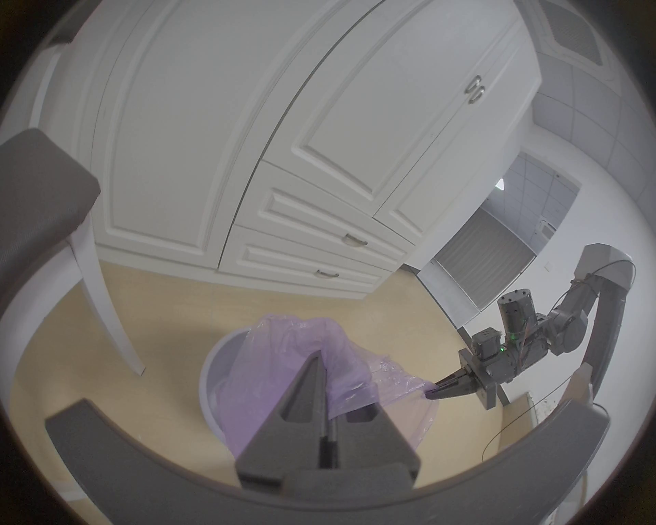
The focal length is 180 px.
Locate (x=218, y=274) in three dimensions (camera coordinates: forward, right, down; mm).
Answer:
(532, -363, 37)

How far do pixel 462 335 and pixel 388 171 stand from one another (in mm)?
2192

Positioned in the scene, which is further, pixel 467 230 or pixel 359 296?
pixel 467 230

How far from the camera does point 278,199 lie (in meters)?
0.43

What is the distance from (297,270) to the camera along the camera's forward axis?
64.9 centimetres

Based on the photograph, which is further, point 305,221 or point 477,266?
point 477,266

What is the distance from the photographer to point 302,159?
14.91 inches

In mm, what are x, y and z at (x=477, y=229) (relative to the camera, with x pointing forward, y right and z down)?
(4929, 5191, -1176)

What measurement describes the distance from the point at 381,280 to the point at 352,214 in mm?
509

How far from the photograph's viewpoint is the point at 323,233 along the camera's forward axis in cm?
56.5

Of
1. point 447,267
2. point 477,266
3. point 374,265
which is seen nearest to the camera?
point 374,265

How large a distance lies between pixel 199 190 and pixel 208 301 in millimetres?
344

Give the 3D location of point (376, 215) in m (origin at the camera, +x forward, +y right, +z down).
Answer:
(0.592, 0.170, -0.164)

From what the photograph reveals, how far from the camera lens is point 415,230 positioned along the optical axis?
2.413ft

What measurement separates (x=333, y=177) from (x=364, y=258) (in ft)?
1.27

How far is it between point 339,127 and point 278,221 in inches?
11.34

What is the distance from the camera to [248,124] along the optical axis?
28.4 cm

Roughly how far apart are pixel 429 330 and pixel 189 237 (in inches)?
65.41

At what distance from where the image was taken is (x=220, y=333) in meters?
0.45

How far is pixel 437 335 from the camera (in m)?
1.34

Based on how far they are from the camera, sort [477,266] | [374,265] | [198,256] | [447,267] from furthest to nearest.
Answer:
[447,267], [477,266], [374,265], [198,256]

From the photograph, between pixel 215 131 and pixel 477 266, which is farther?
pixel 477 266

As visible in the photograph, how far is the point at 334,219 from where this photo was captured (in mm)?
538
